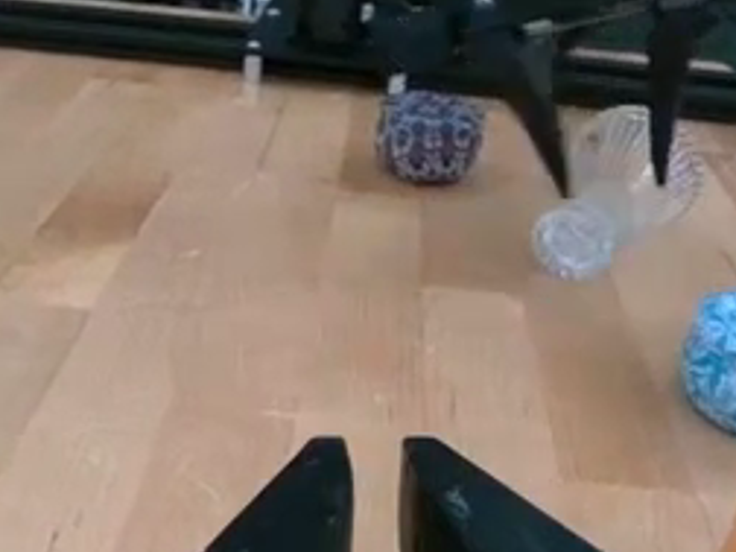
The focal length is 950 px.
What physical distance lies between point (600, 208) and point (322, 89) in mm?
304

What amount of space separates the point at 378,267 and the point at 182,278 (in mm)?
97

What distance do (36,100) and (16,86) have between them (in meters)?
0.040

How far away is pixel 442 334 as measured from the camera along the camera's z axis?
0.422m

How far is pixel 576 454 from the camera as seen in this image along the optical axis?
1.177 ft

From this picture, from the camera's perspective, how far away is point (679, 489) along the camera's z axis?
0.349 m

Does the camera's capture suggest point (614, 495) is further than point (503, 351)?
No

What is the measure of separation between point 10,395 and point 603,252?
0.301 metres

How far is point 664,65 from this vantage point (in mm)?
426

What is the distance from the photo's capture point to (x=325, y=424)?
0.355m

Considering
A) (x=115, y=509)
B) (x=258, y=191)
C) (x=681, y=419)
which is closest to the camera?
(x=115, y=509)

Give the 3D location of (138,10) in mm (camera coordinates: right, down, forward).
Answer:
(-197, -227, 801)

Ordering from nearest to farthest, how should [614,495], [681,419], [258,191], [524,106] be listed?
[614,495] < [681,419] < [524,106] < [258,191]

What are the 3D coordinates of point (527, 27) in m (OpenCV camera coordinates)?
(0.068, -0.109, 0.428)

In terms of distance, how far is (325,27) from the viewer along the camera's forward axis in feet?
2.321

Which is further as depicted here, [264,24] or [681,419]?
[264,24]

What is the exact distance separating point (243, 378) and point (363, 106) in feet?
1.196

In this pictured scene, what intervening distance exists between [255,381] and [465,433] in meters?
0.085

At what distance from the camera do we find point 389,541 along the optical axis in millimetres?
304

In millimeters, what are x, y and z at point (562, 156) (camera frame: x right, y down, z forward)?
(92, -57, 468)

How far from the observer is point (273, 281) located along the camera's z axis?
1.466ft

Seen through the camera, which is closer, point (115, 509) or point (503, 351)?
point (115, 509)

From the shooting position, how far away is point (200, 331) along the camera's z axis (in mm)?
400
